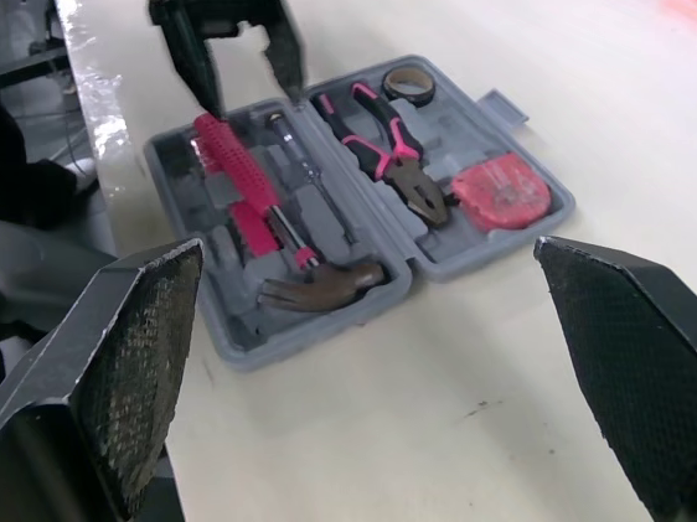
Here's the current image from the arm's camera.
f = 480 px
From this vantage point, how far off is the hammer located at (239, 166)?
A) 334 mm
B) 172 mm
A) 334 mm
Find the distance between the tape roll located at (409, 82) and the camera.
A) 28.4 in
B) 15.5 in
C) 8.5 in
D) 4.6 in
B) 15.5 in
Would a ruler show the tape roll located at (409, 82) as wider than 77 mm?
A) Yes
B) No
B) No
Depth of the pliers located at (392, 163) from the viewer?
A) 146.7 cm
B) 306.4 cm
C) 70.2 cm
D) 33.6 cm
D) 33.6 cm
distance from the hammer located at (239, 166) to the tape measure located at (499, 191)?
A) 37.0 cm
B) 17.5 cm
B) 17.5 cm
